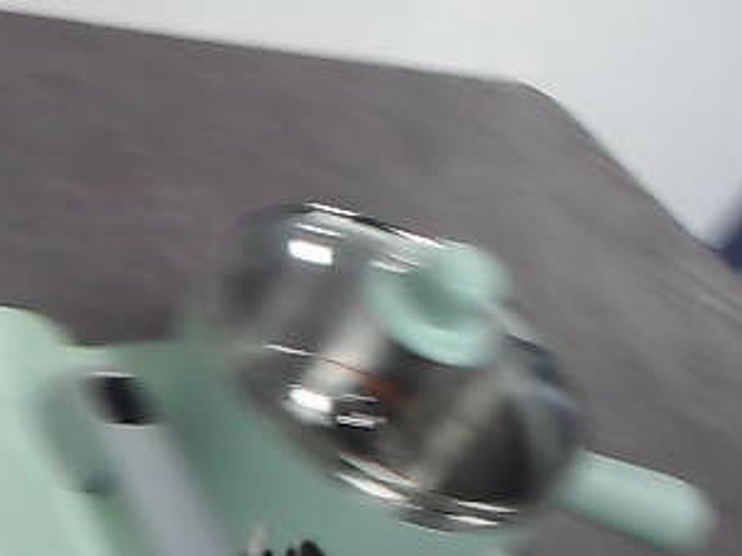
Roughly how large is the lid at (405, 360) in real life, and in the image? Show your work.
Physical span ≈ 14.9 cm
Endpoints: (228, 253), (567, 459)
Span in pixels = sqrt((567 - 228)^2 + (459 - 253)^2) = 397 px
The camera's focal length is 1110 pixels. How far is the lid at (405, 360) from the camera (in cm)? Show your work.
Distance from the camera = focal length * physical span / span in pixels = 1110 * 14.9 / 397 = 41.7 cm
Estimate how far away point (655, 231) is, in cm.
102.8
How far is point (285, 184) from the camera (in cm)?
77.8
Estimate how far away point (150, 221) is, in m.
0.671
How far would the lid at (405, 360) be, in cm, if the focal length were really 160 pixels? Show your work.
Distance from the camera = focal length * physical span / span in pixels = 160 * 14.9 / 397 = 6.0 cm
